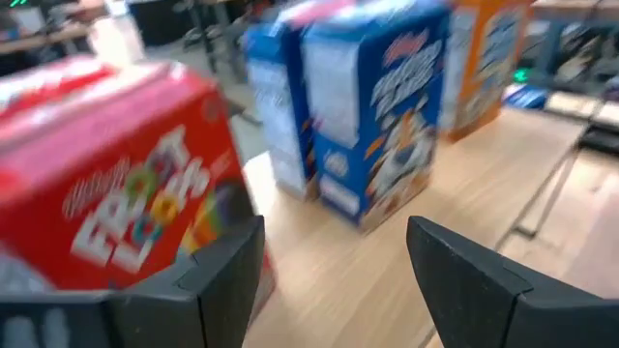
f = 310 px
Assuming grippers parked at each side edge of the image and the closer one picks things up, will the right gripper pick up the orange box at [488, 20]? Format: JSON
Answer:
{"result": "yes"}
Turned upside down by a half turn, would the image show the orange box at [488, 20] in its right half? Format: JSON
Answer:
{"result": "no"}
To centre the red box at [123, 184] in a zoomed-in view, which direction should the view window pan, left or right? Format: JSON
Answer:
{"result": "left"}
